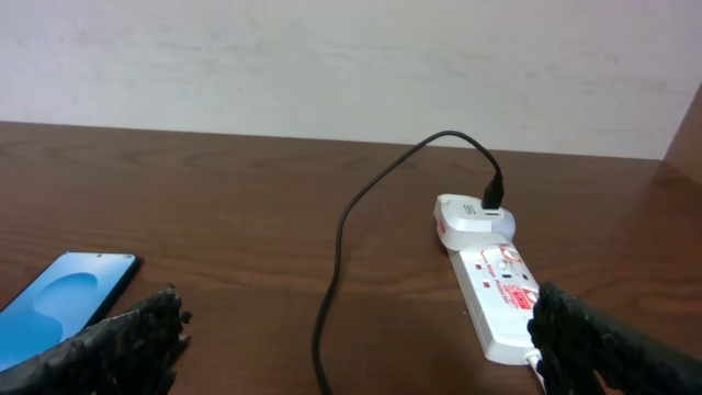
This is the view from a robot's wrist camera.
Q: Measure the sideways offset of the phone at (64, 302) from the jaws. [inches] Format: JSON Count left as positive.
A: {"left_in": 9.3}
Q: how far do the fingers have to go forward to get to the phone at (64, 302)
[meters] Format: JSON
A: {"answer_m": 0.155}
